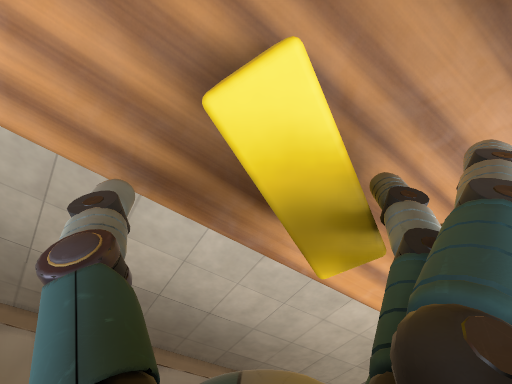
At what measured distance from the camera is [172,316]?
5.100ft

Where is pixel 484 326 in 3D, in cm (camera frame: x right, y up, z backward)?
(4.8, -2.8, -4.8)

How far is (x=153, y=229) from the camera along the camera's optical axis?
1178mm

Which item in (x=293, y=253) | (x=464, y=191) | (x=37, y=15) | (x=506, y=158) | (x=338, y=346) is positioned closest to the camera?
(x=464, y=191)

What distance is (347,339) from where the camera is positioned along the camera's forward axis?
176.4cm

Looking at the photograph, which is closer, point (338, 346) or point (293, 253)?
point (293, 253)

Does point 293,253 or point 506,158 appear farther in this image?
point 293,253

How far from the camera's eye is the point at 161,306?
58.93 inches

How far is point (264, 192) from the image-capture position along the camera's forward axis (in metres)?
0.15

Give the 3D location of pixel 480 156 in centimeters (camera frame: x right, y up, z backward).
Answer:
(12.7, 2.0, -13.0)

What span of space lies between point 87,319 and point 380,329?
4.46 inches

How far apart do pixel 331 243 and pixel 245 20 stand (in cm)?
18.1

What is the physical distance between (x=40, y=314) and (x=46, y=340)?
19 millimetres

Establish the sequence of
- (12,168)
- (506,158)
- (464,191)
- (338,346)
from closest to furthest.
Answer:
(464,191), (506,158), (12,168), (338,346)

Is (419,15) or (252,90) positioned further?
(419,15)

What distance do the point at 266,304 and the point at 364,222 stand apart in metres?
1.54

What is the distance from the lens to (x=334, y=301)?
152.1 centimetres

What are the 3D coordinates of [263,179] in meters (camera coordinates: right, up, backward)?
(0.005, 0.008, -0.142)

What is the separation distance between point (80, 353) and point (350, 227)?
0.511 feet

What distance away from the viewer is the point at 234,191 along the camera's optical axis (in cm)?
25.0

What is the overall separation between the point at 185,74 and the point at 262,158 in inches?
4.55

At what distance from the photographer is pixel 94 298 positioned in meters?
0.09

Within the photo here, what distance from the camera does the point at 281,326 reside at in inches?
64.98
